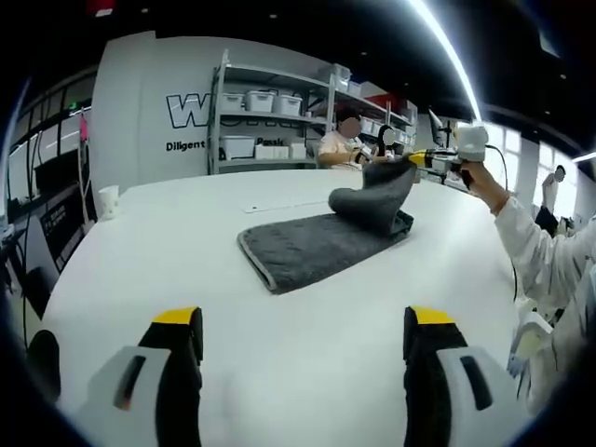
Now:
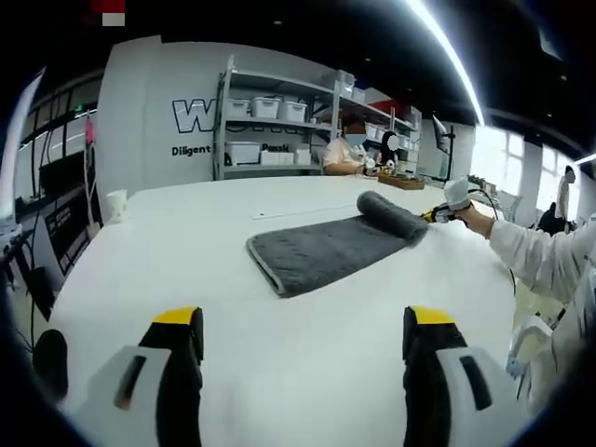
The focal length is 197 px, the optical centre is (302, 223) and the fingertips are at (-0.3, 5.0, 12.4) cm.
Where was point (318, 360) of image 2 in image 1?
[312, 361]
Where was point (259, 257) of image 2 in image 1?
[250, 252]
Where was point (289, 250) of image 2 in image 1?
[281, 244]
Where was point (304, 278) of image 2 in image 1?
[297, 273]
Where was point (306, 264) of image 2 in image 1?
[299, 259]
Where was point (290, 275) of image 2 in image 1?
[282, 270]
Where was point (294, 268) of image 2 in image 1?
[286, 263]
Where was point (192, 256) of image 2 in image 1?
[183, 251]
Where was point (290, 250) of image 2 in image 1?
[282, 243]
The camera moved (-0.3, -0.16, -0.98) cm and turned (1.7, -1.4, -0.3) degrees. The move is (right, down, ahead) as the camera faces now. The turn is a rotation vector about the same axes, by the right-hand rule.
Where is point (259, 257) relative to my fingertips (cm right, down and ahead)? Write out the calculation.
Match in image 1: (250, 252)
Lens distortion: small
Corrected for the turn = (250, 252) rotated by (-1.7, 1.4, 0.3) degrees = (255, 258)
Parallax in x = 255 − 259 = -4 px, too small to triangulate
Depth ≈ 30.6 cm
Right of the camera ≈ -6.9 cm
Down from the camera ≈ 5.4 cm
From the fingertips = (right, down, depth) − fingertips = (-6.9, 5.4, 30.6) − (-0.3, 5.0, 12.4) = (-6.6, 0.4, 18.2) cm
Between the fingers? no
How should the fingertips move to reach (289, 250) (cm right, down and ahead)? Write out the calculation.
Match in image 1: (281, 244)
Lens distortion: small
Corrected for the turn = (281, 244) rotated by (-1.7, 1.4, 0.3) degrees = (286, 250)
Parallax in x = 286 − 289 = -3 px, too small to triangulate
Depth ≈ 33.4 cm
Right of the camera = (x − centre x) × depth / focal length = (289 − 302) × 33.4 / 197 = -2.2 cm
Down from the camera = (y − centre y) × depth / focal length = (250 − 223) × 33.4 / 197 = 4.6 cm
From the fingertips = (right, down, depth) − fingertips = (-2.2, 4.6, 33.4) − (-0.3, 5.0, 12.4) = (-1.9, -0.4, 21.0) cm
Between the fingers? no
